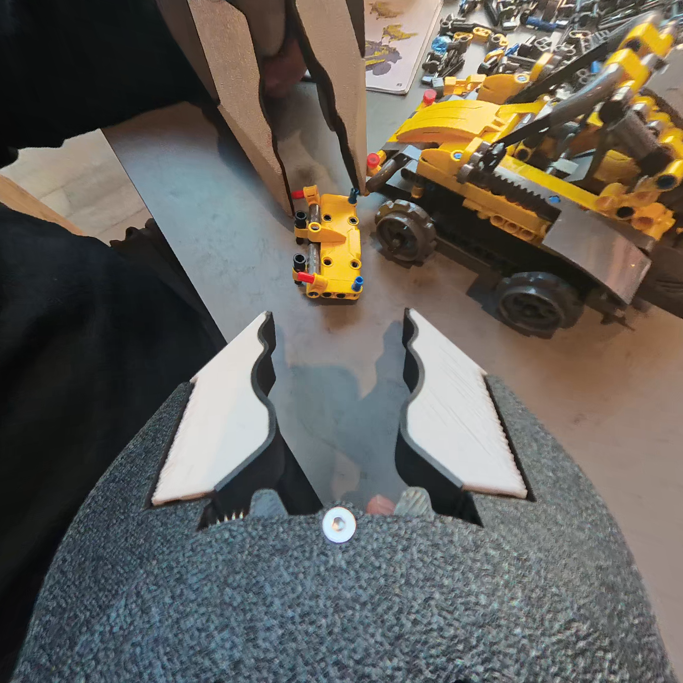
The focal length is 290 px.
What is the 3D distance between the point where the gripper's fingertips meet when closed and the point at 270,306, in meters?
0.055

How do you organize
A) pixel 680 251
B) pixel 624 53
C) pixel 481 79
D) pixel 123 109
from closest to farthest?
pixel 624 53 < pixel 680 251 < pixel 481 79 < pixel 123 109

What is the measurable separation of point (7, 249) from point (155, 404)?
0.430ft

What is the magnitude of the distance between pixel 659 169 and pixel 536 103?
0.249 ft

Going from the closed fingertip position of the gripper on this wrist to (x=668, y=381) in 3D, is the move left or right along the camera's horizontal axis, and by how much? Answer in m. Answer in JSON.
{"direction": "right", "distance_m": 0.176}

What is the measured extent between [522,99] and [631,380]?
161 mm

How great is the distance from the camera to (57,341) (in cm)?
17.1

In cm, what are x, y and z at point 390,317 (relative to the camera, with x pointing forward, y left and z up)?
(17.6, -3.0, 1.5)

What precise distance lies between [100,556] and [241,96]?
193mm

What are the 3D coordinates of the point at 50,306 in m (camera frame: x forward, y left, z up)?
(0.179, 0.182, 0.022)

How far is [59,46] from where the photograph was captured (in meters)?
0.205

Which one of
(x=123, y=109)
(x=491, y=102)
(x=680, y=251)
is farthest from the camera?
(x=123, y=109)

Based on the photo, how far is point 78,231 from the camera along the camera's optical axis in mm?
919

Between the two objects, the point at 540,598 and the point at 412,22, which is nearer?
the point at 540,598

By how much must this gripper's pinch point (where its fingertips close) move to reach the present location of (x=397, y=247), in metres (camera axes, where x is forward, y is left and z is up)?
(0.019, -0.034, 0.043)

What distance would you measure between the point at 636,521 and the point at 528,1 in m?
0.401

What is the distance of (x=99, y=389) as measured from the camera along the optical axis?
6.96 inches

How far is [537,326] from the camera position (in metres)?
0.155

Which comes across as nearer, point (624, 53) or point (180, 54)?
point (624, 53)

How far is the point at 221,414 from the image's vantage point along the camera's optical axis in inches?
3.09

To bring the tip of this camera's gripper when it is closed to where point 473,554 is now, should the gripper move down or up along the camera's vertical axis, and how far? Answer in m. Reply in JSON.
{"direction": "down", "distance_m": 0.050}

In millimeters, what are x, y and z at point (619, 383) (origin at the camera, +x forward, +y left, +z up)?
(155, -151, -23)

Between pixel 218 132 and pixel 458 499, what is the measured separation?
0.294 metres

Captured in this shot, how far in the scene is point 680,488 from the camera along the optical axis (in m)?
0.139

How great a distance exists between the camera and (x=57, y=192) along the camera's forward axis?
114.0cm

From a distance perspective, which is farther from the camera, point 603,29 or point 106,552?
point 603,29

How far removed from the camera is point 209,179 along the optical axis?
0.218 meters
